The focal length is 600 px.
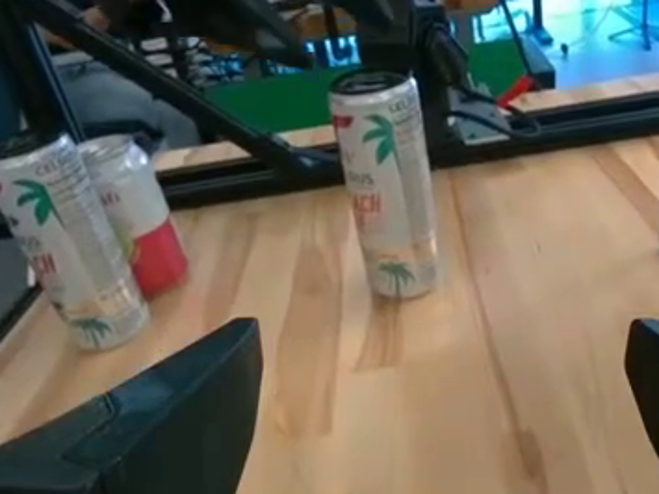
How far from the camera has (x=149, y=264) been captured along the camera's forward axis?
1.611 feet

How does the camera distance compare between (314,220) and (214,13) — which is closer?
(214,13)

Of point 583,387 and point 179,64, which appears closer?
point 583,387

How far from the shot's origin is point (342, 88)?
0.378 meters

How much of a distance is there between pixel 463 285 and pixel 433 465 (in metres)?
0.159

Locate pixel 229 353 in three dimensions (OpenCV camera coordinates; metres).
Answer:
(-0.015, 0.016, 0.092)

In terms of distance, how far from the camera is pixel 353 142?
1.232 ft

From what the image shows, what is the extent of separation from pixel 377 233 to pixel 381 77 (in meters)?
0.101

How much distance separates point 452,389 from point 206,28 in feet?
0.788

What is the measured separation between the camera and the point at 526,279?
42.3 cm

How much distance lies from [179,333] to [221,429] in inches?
15.11

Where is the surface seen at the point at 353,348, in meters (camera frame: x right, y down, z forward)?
(0.017, 0.067, 0.402)

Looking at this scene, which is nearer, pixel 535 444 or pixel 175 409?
pixel 175 409

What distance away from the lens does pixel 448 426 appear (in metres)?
0.327

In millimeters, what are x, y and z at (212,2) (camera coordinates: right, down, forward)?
(-58, -124, 317)

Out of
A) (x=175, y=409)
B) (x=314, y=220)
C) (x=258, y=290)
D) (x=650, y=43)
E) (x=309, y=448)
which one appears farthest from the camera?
(x=650, y=43)

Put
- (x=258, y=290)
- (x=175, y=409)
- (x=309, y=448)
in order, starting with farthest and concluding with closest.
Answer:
(x=258, y=290) → (x=309, y=448) → (x=175, y=409)

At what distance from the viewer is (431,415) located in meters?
0.336

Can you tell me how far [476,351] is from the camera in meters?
0.371

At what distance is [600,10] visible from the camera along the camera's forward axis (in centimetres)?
386.2

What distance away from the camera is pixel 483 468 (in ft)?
0.978

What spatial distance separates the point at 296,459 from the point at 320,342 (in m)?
0.097

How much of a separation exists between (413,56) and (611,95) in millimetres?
283
